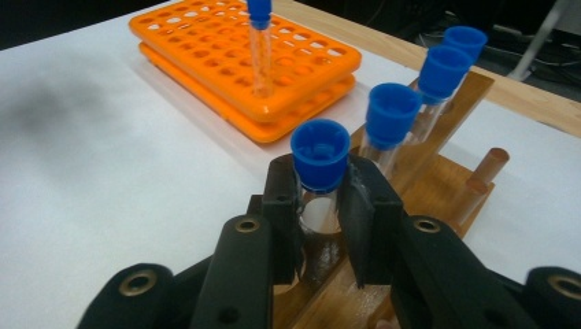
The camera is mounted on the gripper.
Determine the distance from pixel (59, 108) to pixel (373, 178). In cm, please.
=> I get 34.7 cm.
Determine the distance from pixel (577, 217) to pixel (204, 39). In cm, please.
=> I get 34.4 cm.
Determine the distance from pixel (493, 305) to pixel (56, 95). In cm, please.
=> I get 40.6 cm.
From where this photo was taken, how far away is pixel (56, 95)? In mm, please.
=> I'd say 320 mm.
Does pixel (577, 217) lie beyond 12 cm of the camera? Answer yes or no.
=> yes
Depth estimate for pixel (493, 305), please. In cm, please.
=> 4.7 cm from the camera.
